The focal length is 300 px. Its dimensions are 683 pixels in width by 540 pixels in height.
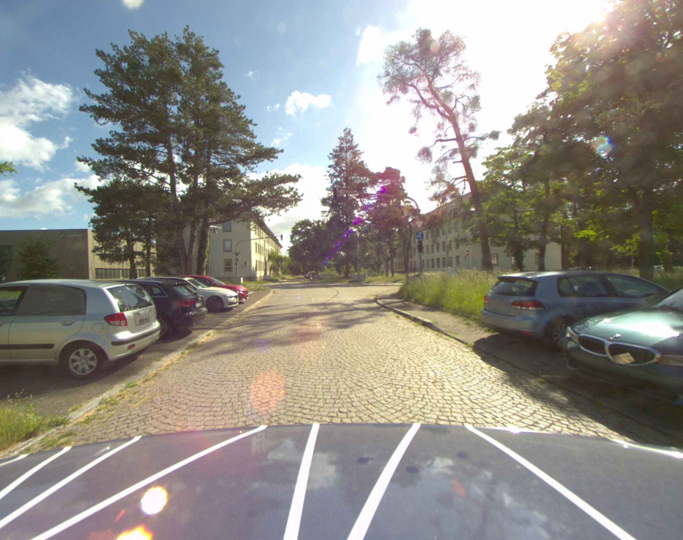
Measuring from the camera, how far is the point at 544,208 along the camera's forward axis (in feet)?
75.1

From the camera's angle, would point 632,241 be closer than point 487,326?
No

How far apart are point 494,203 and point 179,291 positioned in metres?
33.2

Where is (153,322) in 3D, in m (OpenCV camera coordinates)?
(-3.65, 1.00, 5.42)

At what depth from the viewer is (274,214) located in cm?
2392

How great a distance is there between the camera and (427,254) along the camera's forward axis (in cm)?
7705

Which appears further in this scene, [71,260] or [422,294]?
[71,260]

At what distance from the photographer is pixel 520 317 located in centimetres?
596

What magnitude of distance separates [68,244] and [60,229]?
301cm

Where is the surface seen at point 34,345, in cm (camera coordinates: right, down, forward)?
(-444, 108, 390)

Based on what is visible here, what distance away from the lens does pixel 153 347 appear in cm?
535

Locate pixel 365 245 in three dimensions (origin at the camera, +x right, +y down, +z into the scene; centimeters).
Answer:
(330, -361, 4526)

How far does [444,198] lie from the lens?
2364 centimetres

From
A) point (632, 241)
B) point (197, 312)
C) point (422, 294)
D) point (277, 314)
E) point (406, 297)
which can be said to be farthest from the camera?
point (632, 241)

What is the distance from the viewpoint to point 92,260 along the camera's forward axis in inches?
1941

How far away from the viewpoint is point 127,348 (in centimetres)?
442

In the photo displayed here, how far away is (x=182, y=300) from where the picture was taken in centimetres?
700

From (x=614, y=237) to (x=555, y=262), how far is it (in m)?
43.5

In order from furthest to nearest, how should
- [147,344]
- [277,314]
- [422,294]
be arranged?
[422,294]
[277,314]
[147,344]

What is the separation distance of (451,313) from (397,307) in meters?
3.02

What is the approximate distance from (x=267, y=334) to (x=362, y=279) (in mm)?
34836

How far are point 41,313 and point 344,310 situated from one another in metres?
9.93

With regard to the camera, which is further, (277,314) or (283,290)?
(283,290)
